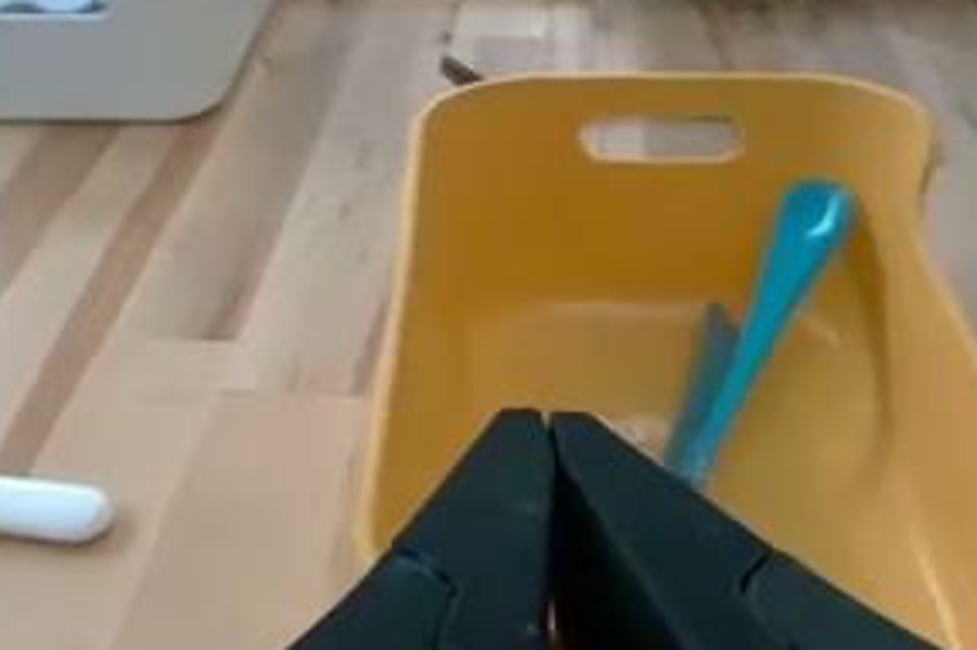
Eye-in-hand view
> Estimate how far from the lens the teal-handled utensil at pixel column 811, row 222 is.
322 millimetres
